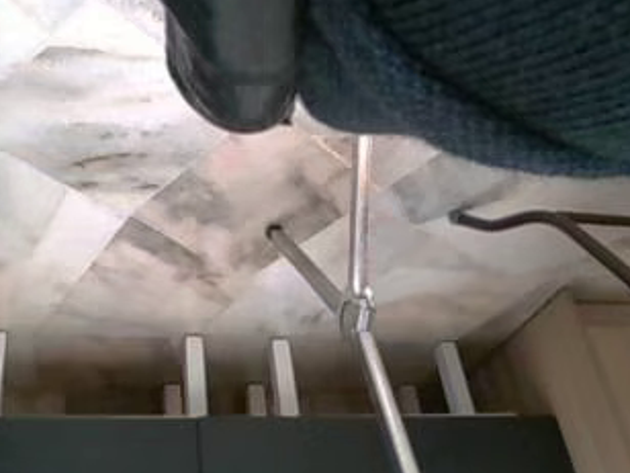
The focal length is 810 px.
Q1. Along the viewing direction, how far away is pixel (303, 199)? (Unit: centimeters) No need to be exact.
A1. 134 cm

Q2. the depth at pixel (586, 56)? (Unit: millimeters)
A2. 61 mm

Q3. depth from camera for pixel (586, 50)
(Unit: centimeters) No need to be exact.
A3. 6 cm

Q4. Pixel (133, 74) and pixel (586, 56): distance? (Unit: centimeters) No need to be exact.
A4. 103 cm

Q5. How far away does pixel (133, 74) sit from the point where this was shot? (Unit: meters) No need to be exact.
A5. 1.04 m

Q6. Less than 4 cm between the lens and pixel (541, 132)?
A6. no

